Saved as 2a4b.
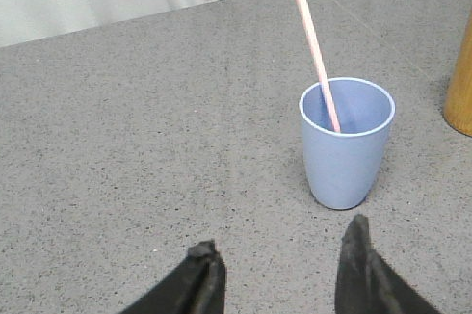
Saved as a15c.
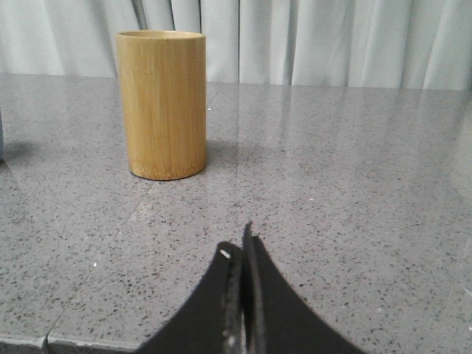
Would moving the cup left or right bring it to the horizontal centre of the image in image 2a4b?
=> left
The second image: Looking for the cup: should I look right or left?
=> left
